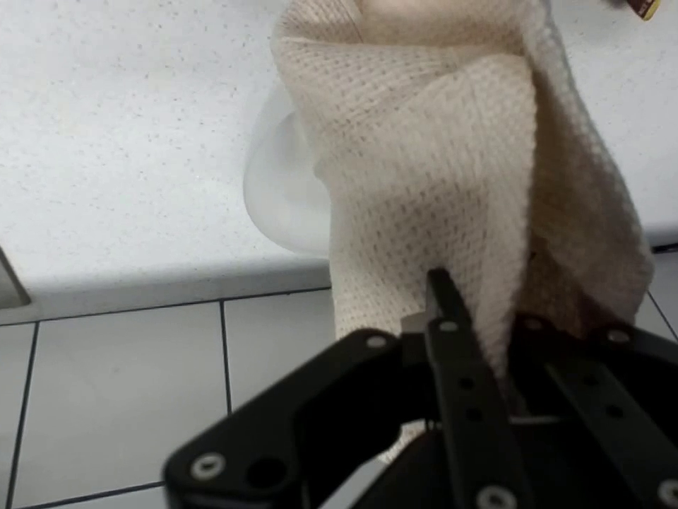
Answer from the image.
The straight-line distance between the surface at (494,288) and the towel seen at (426,141) is 4 centimetres.
Seen from the camera, the towel seen at (426,141) lies at a depth of 14 centimetres.
The range from the camera to the surface at (54,148) is 42 centimetres.
The camera is separated from the surface at (486,463) by 7 centimetres.
In the depth comparison of the surface at (88,100) and the surface at (494,288), the closer one is the surface at (494,288).
